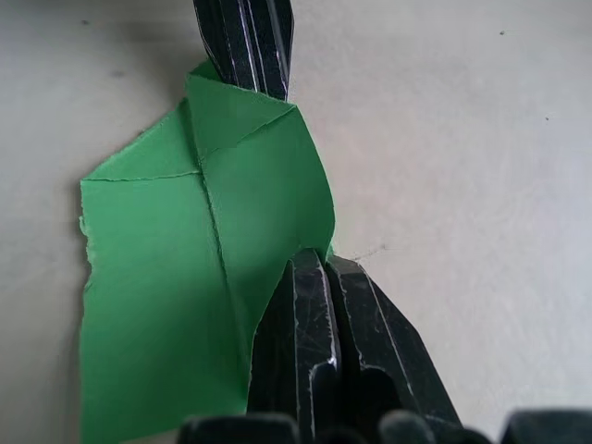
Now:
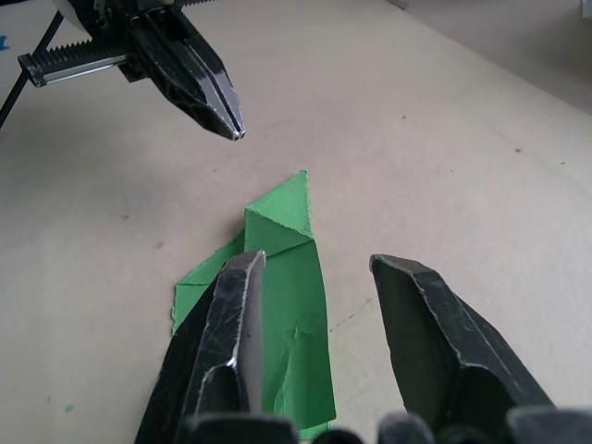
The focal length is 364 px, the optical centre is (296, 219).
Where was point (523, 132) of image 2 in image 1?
out of view
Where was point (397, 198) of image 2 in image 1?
[458, 136]
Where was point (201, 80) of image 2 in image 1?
out of view
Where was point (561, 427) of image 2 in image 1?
on the gripper
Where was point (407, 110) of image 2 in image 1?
[505, 33]
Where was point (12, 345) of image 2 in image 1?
out of view
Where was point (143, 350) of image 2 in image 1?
[31, 210]
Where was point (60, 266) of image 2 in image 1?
out of view
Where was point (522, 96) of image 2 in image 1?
out of view
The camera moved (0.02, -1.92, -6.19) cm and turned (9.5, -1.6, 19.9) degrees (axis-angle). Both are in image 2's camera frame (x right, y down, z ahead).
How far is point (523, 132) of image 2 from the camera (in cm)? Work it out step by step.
Match in image 1: out of view, so can't triangulate
Depth ≈ 23.8 cm
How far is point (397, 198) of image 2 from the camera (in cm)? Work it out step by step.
Match in image 1: (458, 136)
Lens distortion: small
With the camera's turn undone = (458, 136) rotated by (-9.5, 1.6, -19.9) degrees = (437, 146)
Parallax in y = 146 - 198 = -52 px
Pixels from centre = 146 - 219 = -73 px
Depth = (focal length * move down - pixels from centre * move ahead) / parallax = (364 * (-1.92) - (-73) * (-6.19)) / (-52) = (-698.88 - 451.87) / (-52) = -1150.75 / (-52) = 22.1 cm
